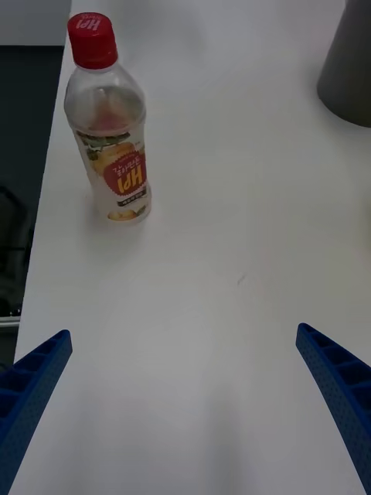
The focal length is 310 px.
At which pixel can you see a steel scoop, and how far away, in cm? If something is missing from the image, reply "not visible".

not visible

